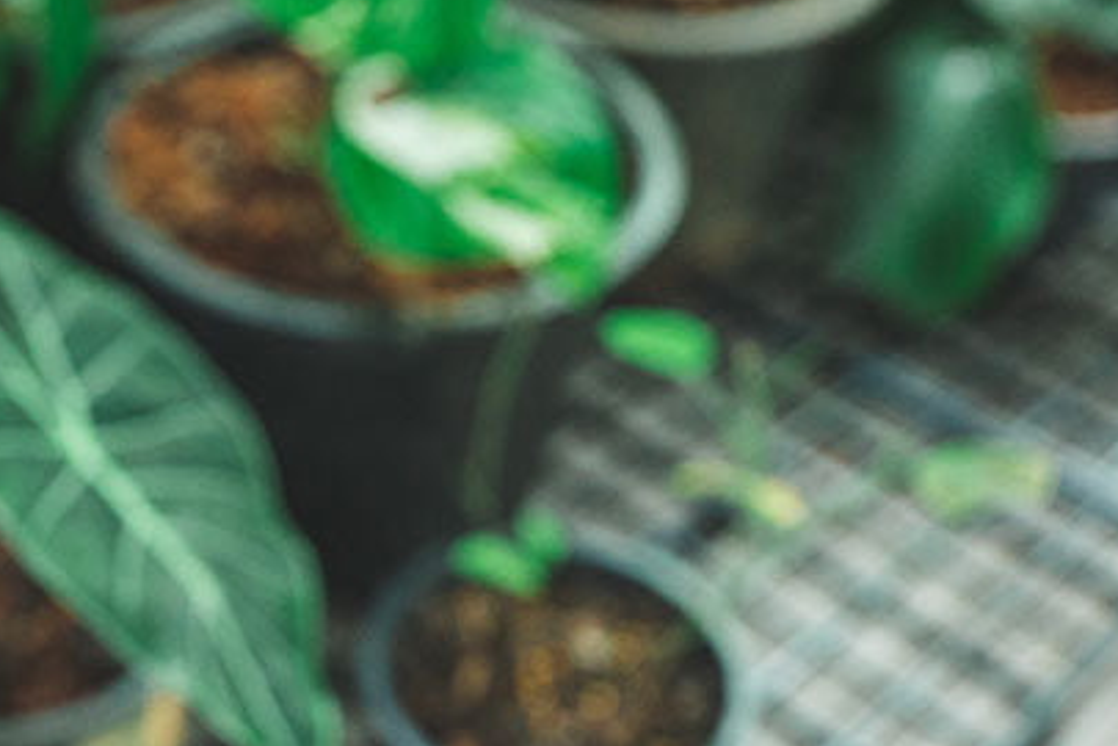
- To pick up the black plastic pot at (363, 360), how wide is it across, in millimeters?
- 197 millimeters
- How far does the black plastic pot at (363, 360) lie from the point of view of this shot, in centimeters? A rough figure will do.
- 70 centimeters
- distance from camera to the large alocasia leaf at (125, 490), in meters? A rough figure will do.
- 0.60 meters
